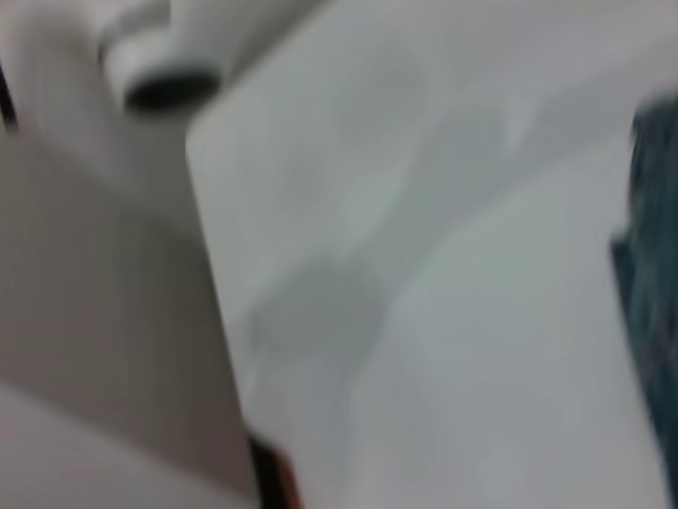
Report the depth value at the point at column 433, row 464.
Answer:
Approx. 40.0 centimeters.
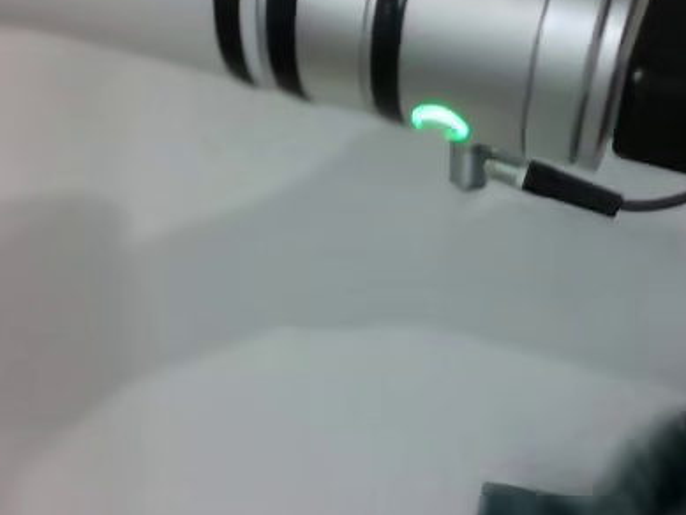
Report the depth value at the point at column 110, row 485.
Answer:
Approx. 36.3 centimeters.
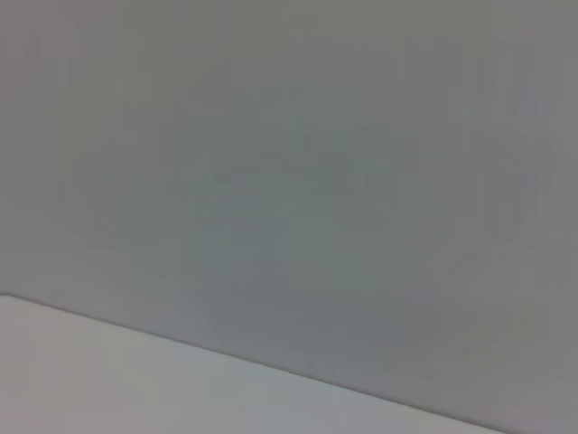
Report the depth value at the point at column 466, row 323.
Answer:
Approx. 30.5 centimeters.
